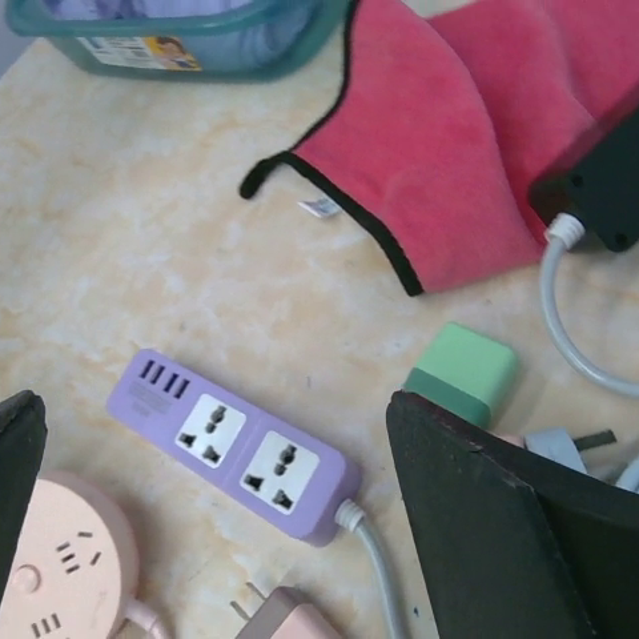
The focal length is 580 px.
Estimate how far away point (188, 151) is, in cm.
48.4
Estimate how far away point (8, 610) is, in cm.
32.8
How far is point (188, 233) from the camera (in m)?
0.442
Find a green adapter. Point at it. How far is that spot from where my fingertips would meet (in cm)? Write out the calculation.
Where the fingertips would meet: at (220, 403), depth ≈ 14.9 cm
Green adapter: at (463, 376), depth ≈ 28.3 cm
Ahead = object depth - fingertip depth = 28.3 - 14.9 = 13.4 cm
Right of the fingertips ≈ 11.6 cm
Down from the fingertips ≈ 0.5 cm
Straight-line distance = √(ahead² + right² + down²) = √(13.4² + 11.6² + 0.5²) = 17.7 cm
